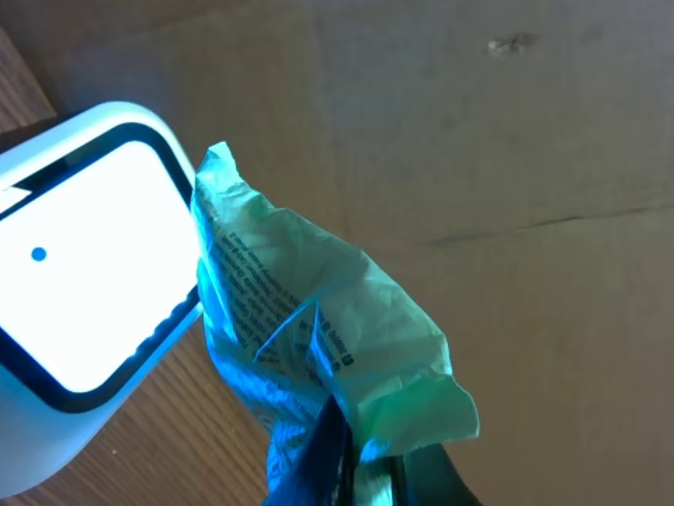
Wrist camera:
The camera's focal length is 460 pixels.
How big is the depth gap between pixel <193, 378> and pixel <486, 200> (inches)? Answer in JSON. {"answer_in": 2.5}
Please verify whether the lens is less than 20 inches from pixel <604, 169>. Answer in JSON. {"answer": true}
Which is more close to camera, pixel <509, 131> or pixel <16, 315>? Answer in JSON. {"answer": "pixel <16, 315>"}
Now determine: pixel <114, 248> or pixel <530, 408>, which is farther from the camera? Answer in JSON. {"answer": "pixel <530, 408>"}
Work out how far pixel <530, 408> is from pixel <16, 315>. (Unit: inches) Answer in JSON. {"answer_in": 12.3}
